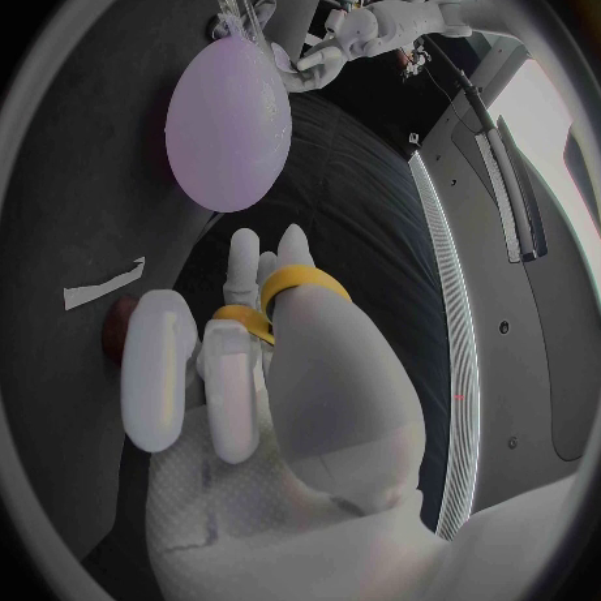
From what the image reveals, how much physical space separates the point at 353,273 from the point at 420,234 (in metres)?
1.16

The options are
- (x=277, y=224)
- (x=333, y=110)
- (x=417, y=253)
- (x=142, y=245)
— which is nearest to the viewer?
(x=142, y=245)

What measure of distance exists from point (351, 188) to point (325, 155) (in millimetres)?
348

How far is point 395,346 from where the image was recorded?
3.053 feet

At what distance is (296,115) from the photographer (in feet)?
4.85

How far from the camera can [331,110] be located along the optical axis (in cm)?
192.4

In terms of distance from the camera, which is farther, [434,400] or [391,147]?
[391,147]

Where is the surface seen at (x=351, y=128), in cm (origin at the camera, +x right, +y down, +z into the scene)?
(68.1, -183.7, 186.1)

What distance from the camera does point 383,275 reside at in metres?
1.11

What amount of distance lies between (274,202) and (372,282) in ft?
2.30

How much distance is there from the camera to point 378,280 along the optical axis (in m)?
1.07

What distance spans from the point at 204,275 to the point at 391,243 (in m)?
1.31

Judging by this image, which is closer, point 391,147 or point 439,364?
point 439,364

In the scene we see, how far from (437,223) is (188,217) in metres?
2.23

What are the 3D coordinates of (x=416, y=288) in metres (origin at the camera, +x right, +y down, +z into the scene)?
(0.918, -0.075, 1.215)

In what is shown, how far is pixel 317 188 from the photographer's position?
44.75 inches

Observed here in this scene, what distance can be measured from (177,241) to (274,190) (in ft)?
2.67

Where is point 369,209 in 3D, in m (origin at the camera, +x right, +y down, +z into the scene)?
(0.564, -0.596, 1.297)

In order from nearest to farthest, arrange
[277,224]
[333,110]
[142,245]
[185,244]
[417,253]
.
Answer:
[142,245], [185,244], [277,224], [417,253], [333,110]

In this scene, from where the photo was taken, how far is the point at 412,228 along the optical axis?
150.0cm

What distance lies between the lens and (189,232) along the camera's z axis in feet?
1.03

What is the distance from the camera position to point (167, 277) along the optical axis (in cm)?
28.7
